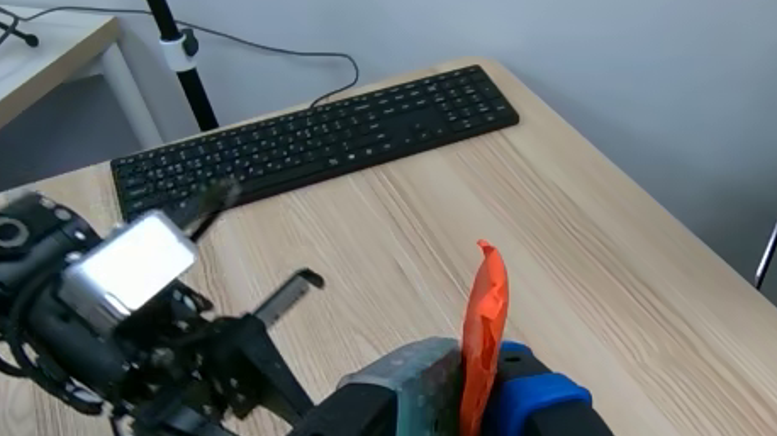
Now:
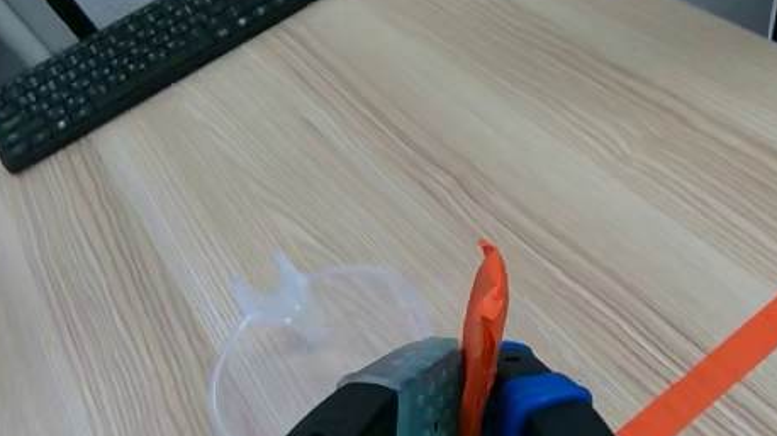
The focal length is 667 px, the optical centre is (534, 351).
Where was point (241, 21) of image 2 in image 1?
[351, 156]
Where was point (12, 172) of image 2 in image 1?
hidden
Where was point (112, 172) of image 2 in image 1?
[220, 259]
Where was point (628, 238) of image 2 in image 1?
[637, 434]
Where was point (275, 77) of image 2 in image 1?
[372, 213]
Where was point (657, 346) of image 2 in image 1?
out of view
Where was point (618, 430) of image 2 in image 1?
out of view
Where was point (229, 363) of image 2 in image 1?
out of view
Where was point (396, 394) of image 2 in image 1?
on the gripper
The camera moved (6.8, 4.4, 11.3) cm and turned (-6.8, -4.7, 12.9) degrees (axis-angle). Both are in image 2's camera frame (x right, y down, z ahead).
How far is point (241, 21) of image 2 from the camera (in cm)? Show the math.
In image 1: (351, 156)
Lens distortion: small
With the camera's turn undone = (351, 156) rotated by (6.8, 4.7, -12.9) degrees = (354, 114)
Parallax in x = 354 - 241 = 113 px
Pixels from centre = 354 - 534 = -180 px
Depth = (focal length * move right - pixels from centre * move ahead) / parallax = (667 * 6.8 - (-180) * 11.3) / 113 = (4535.6 - (-2034)) / 113 = 6569.6 / 113 = 58.1 cm
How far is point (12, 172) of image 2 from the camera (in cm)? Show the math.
In image 1: hidden, so can't triangulate
Depth: about 53.7 cm
